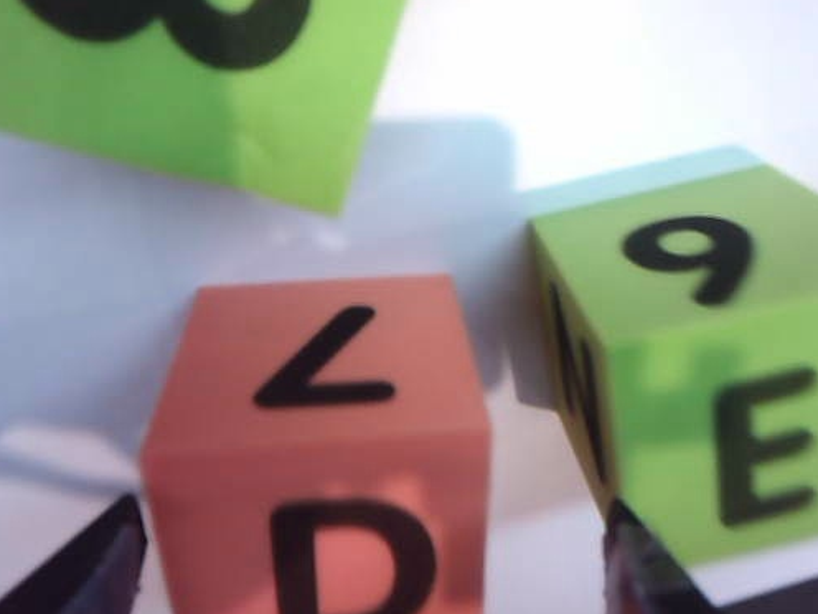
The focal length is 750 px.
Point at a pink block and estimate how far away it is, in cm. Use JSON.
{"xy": [315, 456], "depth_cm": 11.1}
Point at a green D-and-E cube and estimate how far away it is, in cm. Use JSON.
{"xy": [739, 332], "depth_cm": 11.2}
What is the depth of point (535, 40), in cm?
13.8
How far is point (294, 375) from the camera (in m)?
0.124
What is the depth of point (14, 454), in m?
0.161
